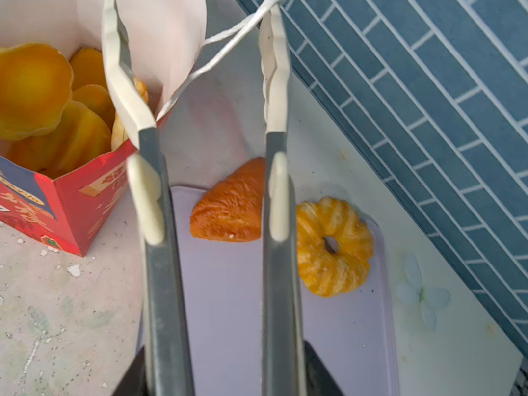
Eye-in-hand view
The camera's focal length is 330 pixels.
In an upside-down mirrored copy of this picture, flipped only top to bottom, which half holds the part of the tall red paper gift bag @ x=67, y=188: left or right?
left
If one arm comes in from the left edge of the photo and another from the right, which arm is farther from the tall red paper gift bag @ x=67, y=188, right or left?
right
